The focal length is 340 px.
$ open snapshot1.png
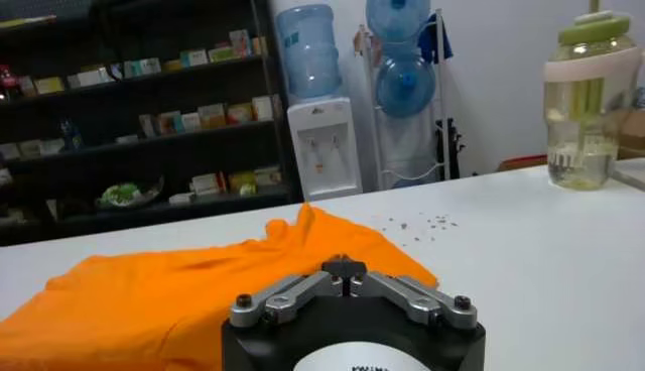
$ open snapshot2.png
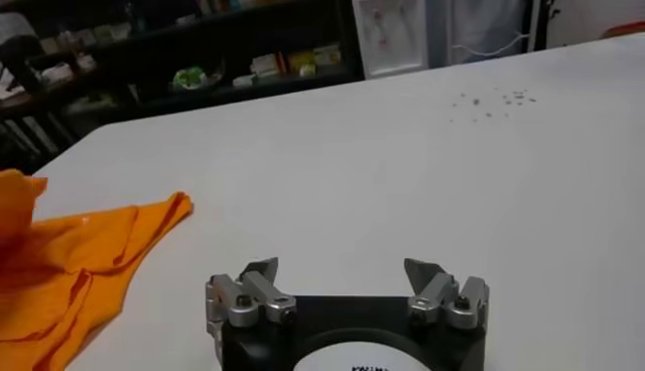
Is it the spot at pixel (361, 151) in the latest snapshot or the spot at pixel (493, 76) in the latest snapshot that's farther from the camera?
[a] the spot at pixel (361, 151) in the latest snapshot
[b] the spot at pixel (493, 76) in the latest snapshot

b

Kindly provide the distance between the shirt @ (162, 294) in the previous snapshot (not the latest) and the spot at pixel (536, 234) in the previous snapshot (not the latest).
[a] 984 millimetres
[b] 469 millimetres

b

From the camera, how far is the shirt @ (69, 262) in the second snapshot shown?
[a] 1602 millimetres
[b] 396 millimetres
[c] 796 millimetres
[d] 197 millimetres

b

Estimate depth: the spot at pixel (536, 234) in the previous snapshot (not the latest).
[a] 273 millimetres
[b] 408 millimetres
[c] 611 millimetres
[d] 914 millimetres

b

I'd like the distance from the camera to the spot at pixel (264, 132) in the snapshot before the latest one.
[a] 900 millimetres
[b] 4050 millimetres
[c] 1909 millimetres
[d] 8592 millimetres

c

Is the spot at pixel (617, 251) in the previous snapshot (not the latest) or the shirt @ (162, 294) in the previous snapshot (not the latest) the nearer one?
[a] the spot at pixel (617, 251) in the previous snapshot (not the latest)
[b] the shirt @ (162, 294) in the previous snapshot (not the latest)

a

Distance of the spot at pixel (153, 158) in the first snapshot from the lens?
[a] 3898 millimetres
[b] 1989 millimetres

b

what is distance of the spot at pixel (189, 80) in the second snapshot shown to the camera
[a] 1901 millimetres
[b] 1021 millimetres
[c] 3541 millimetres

a

